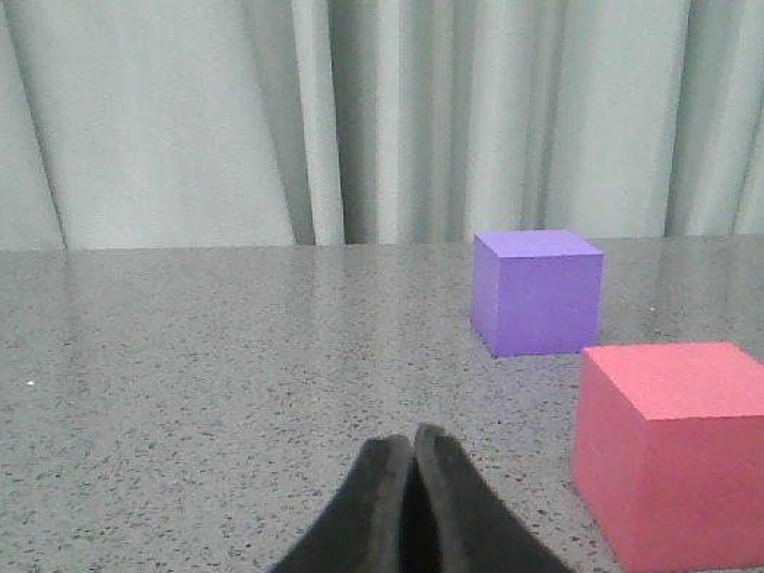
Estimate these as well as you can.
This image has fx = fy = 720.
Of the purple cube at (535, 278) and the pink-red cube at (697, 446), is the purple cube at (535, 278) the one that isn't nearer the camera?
Yes
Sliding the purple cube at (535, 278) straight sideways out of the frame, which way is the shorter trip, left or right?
Right
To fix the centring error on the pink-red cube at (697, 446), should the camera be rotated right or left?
Right
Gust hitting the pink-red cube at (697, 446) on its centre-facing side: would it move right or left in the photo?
Right
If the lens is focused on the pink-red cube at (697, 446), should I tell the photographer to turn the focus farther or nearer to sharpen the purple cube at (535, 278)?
Farther
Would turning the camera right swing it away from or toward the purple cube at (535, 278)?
Toward
